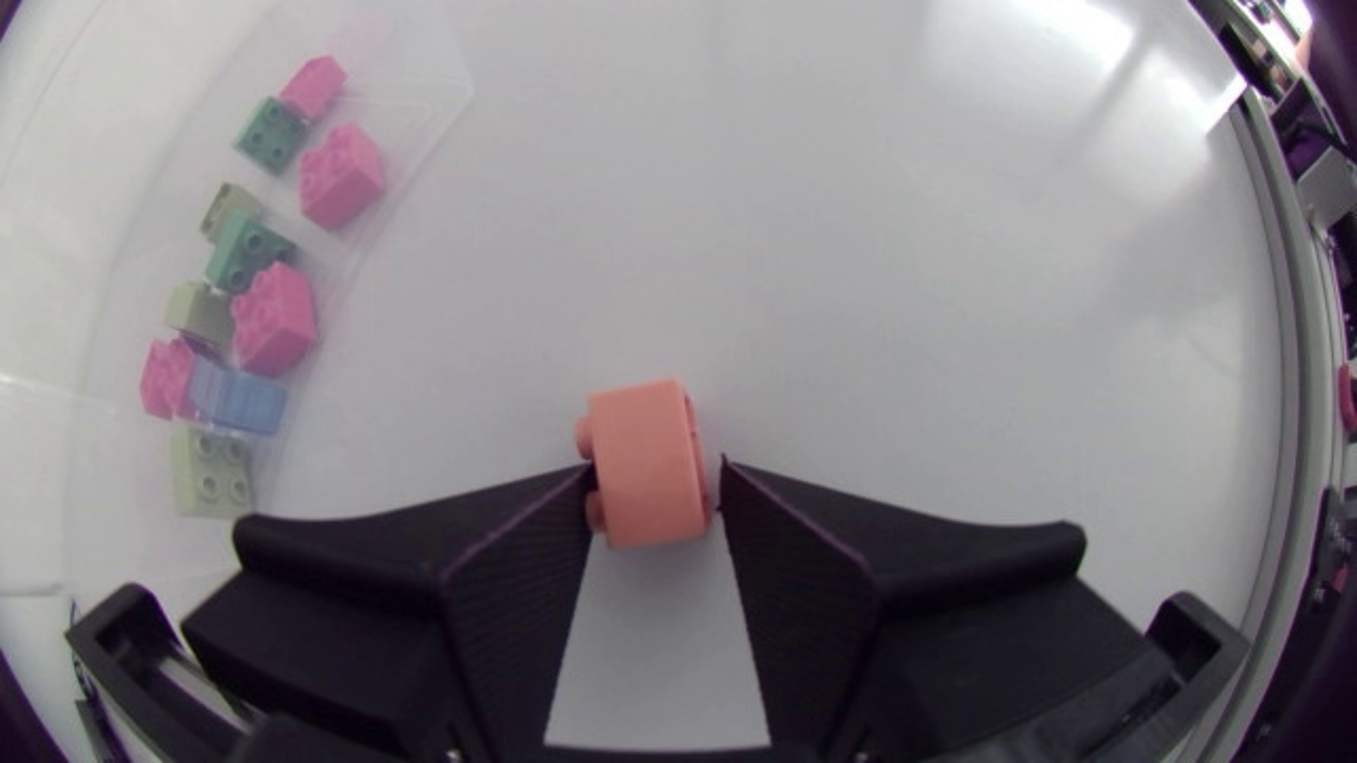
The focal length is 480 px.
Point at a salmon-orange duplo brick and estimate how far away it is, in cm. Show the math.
Pixel: (645, 460)
Edges: (626, 386), (659, 544)
Size in pixels = sqrt((659 - 626)**2 + (544 - 386)**2) = 161 px
True size ~ 3.2 cm
Distance from the camera = focal length * true size / size in pixels = 480 * 3.2 / 161 = 9.5 cm
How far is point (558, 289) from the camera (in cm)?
13.6
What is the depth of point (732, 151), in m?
0.14
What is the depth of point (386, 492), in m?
0.13
